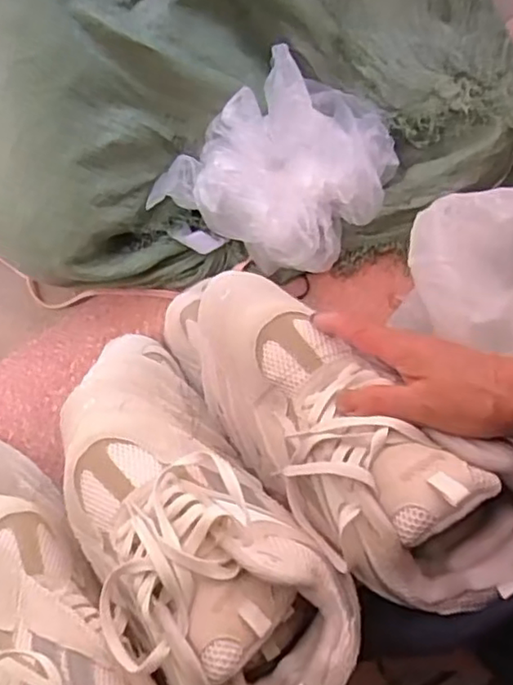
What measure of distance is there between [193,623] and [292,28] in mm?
628

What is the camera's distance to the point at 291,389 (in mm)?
442

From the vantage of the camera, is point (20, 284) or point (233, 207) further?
point (20, 284)

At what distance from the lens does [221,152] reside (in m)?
0.651

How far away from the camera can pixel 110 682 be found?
0.383m

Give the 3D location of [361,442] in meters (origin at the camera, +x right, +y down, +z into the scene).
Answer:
(0.058, 0.056, 0.390)

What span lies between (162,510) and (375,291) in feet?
1.443

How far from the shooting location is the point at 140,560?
0.385 metres

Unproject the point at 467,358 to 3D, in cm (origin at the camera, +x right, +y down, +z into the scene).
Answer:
(12.2, 0.6, 39.7)

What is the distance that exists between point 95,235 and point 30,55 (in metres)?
0.173

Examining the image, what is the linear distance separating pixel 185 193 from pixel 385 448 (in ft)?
1.226

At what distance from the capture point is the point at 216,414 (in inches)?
23.07

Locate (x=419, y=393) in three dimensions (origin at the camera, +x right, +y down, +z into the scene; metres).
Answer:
(0.092, 0.027, 0.390)

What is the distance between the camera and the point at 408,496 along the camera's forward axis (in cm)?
37.0

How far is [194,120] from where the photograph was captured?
0.682m

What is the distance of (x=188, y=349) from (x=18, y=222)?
0.683 ft

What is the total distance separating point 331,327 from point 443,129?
407 mm

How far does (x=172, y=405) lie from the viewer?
0.563 metres

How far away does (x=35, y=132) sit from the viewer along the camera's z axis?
0.544 m
